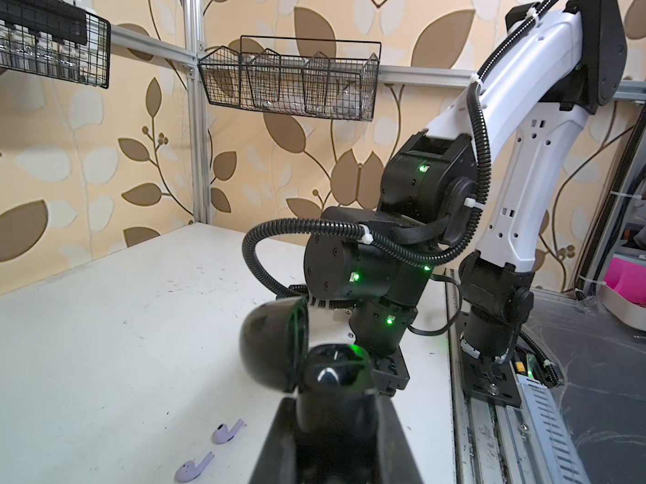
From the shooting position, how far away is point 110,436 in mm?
319

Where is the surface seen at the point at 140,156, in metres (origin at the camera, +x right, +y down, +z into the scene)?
(-0.431, -0.192, 0.750)

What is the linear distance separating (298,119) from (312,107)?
12.1cm

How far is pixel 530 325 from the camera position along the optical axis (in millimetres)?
552

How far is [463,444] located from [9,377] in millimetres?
525

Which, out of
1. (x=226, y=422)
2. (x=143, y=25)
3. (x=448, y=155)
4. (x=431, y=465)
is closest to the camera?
(x=448, y=155)

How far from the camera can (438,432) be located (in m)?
0.347

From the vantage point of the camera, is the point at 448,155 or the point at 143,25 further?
the point at 143,25

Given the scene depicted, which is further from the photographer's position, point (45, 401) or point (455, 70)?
point (455, 70)

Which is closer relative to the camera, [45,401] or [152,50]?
[45,401]

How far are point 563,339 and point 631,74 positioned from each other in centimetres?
48.6

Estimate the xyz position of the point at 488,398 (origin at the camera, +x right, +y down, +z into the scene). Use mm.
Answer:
(214, 188, 388)

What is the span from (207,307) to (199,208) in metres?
0.490

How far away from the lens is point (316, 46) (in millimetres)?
721

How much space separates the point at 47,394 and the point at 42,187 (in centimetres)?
38.7

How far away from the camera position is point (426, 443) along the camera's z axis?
13.14 inches

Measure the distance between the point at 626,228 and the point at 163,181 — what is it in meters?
1.072

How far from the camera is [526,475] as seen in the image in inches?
12.05

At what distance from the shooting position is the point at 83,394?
1.187 ft

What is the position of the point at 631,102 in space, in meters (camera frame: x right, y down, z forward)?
(0.592, -0.251, 0.561)

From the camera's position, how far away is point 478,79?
280 mm

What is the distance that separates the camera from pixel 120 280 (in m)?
0.589

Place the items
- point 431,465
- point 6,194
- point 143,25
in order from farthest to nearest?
point 143,25, point 6,194, point 431,465
